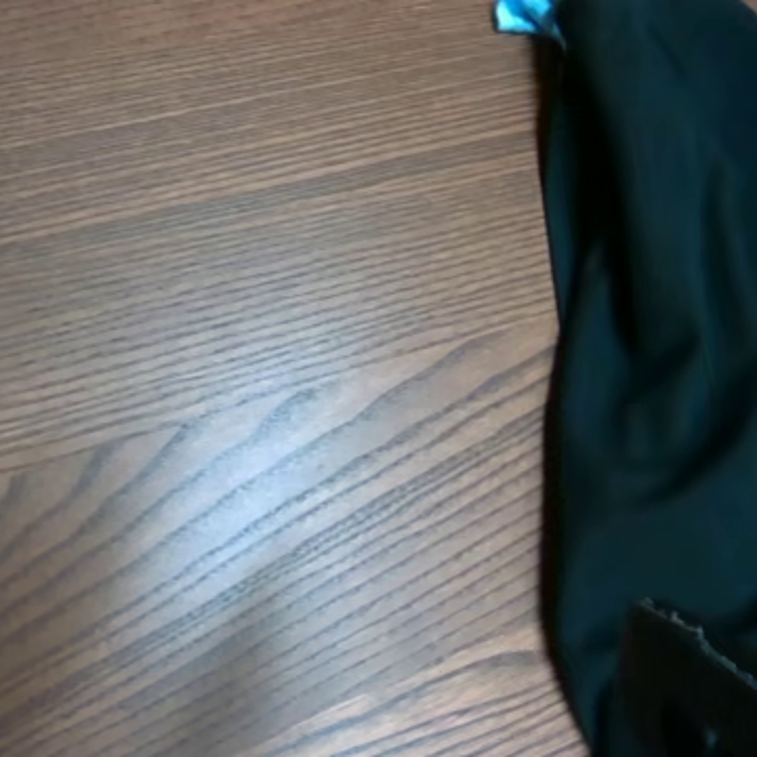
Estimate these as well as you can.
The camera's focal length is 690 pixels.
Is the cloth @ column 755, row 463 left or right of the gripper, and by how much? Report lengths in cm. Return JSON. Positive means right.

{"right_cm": 20.9}

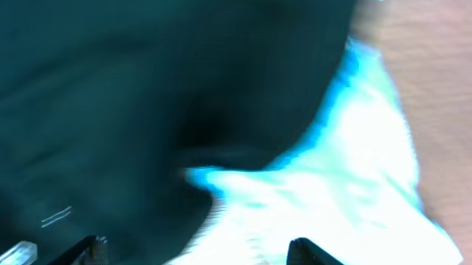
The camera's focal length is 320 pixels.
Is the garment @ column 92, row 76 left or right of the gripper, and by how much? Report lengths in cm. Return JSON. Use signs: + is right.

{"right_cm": -8.1}

